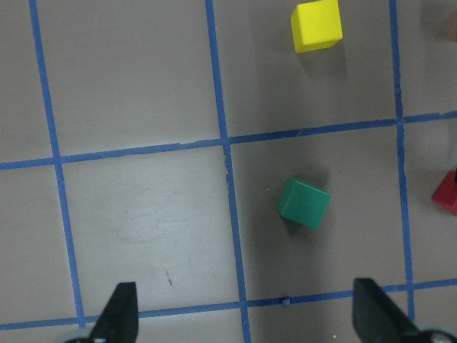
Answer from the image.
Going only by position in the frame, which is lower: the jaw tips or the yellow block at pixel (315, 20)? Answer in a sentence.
In the frame, the jaw tips appear lower than the yellow block at pixel (315, 20).

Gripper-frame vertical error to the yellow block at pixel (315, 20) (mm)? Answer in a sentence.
Moving 198 millimeters up aligns it.

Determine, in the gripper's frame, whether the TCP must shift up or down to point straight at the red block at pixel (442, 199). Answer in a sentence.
In the tool frame, the vertical direction toward the red block at pixel (442, 199) is down.

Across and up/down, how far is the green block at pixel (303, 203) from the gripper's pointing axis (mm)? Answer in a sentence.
Move the gripper 99 millimeters right and 31 millimeters down.

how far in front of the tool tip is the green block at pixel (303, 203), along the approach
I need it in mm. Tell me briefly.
About 294 millimeters along the axis.

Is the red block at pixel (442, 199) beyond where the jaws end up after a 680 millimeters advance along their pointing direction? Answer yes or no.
no

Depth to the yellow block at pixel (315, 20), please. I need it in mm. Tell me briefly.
Approximately 434 millimeters.

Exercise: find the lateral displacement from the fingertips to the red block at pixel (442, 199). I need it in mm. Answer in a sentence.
That's 295 millimeters right.

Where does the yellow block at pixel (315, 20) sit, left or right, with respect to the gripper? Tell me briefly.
Looks like right.

